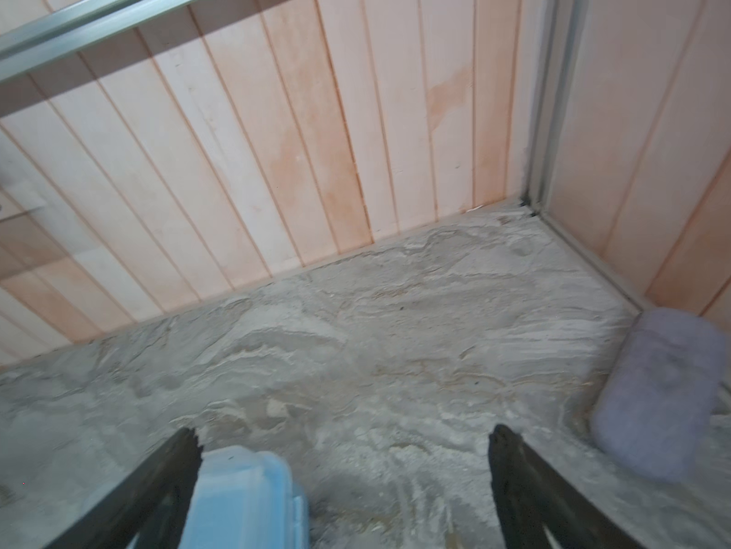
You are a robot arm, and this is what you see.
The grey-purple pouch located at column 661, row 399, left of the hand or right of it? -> Right
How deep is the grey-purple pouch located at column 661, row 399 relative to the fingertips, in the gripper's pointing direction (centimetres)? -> 11.4cm
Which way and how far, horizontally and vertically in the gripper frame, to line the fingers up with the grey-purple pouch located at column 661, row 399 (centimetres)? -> Right 26.7cm, down 11.3cm
